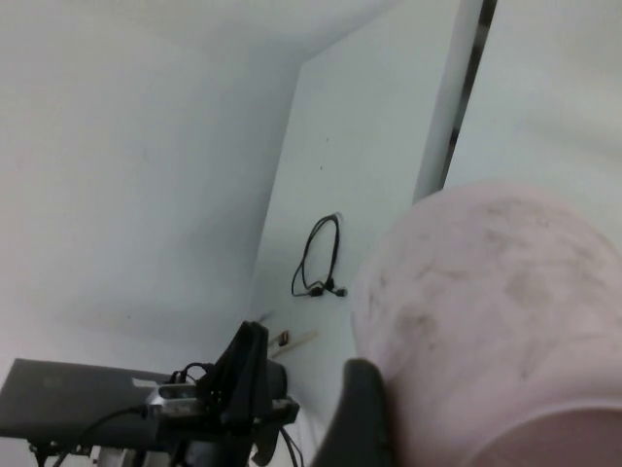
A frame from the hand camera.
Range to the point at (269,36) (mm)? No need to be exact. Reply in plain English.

The z-distance from the camera to the point at (269,36) is 1152 mm.

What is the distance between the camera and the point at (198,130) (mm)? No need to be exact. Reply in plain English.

The range from the camera to the point at (198,130) is 1179 mm.

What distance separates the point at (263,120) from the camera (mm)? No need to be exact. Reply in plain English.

The point at (263,120) lies at roughly 1247 mm from the camera.

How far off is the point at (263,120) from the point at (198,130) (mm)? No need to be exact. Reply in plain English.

Taking depth into account, the point at (198,130) and the point at (263,120) are 148 mm apart.

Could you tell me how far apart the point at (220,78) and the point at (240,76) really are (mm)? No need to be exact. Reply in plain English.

The estimated distance from the point at (240,76) to the point at (220,78) is 44 mm.

